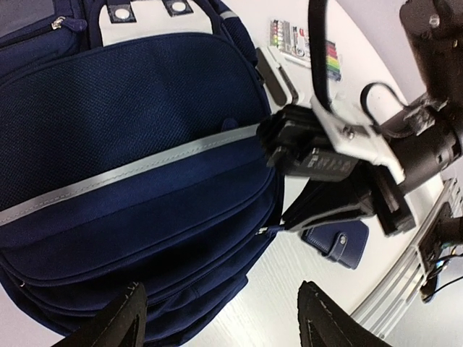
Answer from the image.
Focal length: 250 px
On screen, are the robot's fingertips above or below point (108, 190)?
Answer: below
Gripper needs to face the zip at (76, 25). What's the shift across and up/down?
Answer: left 5.0 in and up 5.1 in
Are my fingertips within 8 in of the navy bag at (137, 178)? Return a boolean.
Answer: true
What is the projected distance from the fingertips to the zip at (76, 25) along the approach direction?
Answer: approximately 5.2 in
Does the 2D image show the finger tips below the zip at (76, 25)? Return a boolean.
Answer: true
